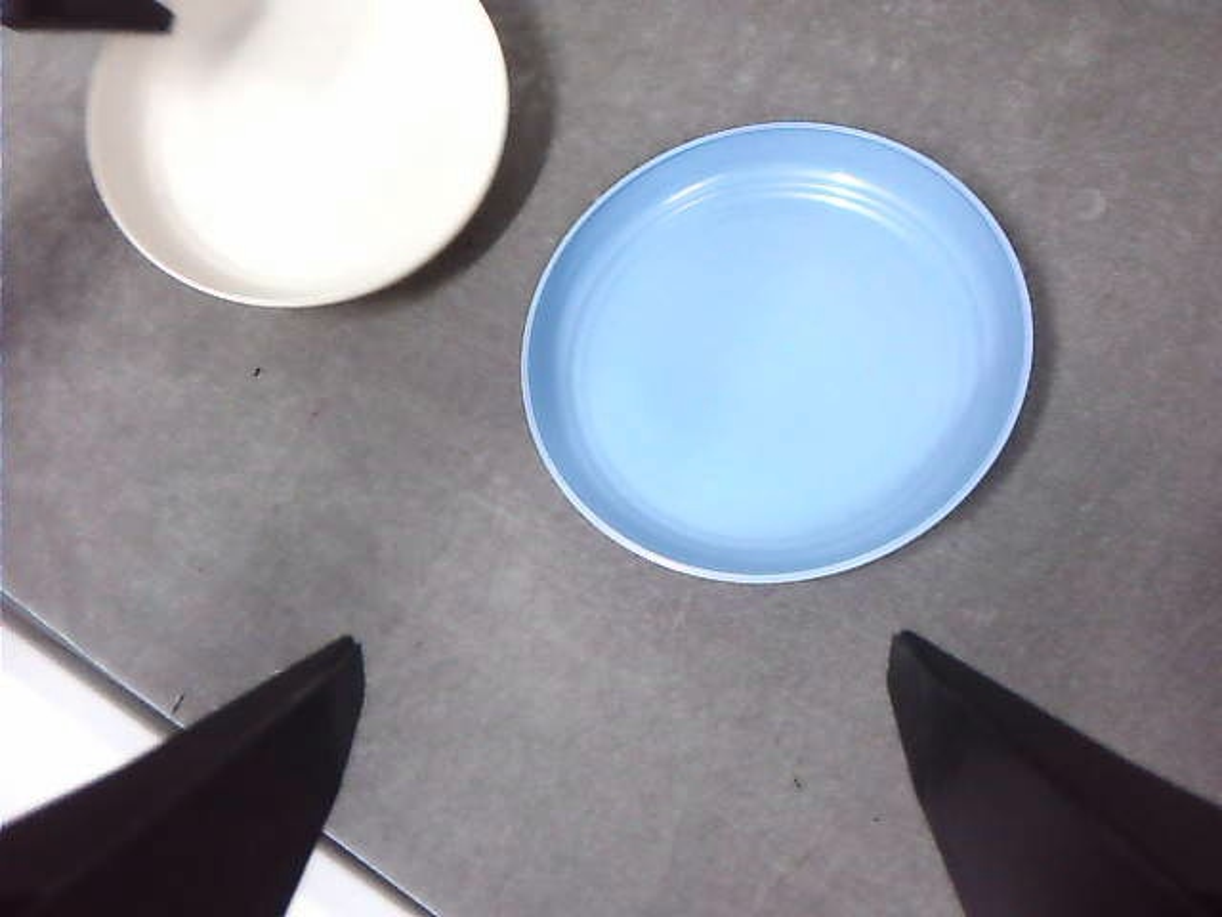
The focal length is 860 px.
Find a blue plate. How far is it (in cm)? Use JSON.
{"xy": [778, 348], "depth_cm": 36.1}
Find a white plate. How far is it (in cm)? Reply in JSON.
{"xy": [298, 134], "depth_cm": 45.4}
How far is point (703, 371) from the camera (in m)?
0.36
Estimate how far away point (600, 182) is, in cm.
41.4
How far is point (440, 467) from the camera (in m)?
0.39
